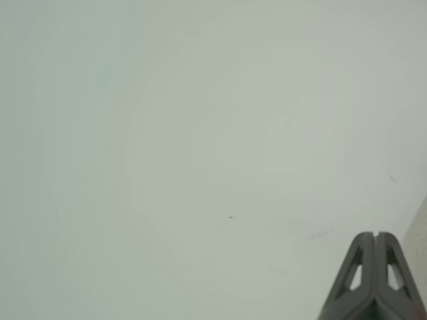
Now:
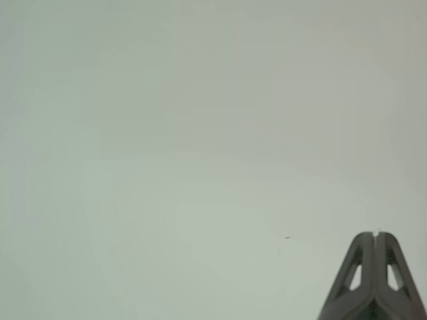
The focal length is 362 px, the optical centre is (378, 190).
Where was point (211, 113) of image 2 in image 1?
[196, 77]
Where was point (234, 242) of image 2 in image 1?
[182, 209]
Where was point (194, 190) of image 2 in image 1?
[155, 147]
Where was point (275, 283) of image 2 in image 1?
[213, 260]
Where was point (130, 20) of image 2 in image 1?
out of view
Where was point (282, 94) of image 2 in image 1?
[273, 80]
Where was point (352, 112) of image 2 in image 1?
[335, 116]
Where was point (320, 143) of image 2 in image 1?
[297, 136]
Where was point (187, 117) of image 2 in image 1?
[170, 74]
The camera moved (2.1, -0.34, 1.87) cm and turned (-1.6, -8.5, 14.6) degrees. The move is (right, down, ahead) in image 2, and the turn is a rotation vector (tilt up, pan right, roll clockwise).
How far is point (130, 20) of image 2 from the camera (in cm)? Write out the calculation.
In image 1: out of view, so can't triangulate
Depth ≈ 40.9 cm
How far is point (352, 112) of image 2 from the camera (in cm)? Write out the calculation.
In image 1: (335, 116)
Lens distortion: small
Corrected for the turn = (335, 116) rotated by (1.6, 8.5, -14.6) degrees = (370, 113)
Parallax in x = 370 - 352 = 18 px
Pixels from centre = 370 - 378 = -8 px
Depth = (focal length * move right - pixels from centre * move ahead) / parallax = (362 * 2.1 - (-8) * 1.87) / 18 = (760.2 - (-14.96)) / 18 = 775.16 / 18 = 43.1 cm
